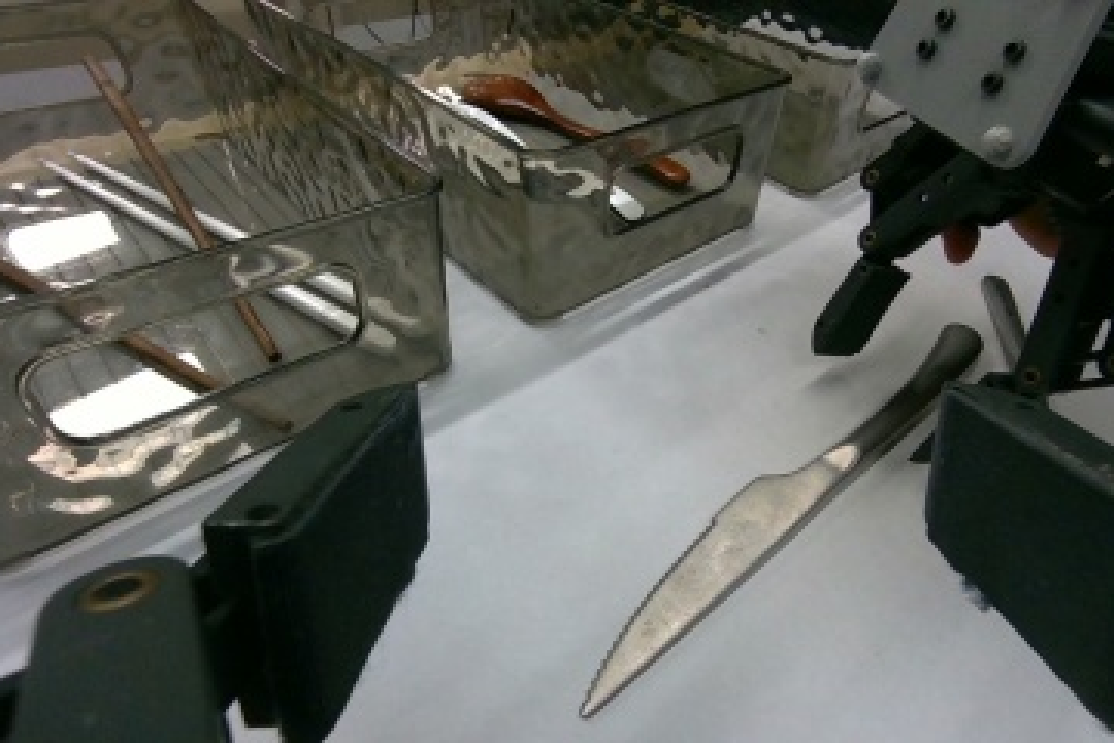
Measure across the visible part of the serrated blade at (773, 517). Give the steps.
Actual size ≈ 2.2 cm
Endpoints: (745, 486), (791, 537)
Size in the image = √((791 − 745)² + (537 − 486)²) = 69 px
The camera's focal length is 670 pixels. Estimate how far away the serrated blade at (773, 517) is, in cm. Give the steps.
Depth = focal length × actual size ÷ size in the image = 670 × 2.2 ÷ 69 = 21.4 cm
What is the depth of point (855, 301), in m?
0.249
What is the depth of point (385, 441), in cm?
8.4
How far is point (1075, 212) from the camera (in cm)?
17.7
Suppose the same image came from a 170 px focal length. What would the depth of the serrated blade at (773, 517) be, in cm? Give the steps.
Depth = focal length × actual size ÷ size in the image = 170 × 2.2 ÷ 69 = 5.4 cm
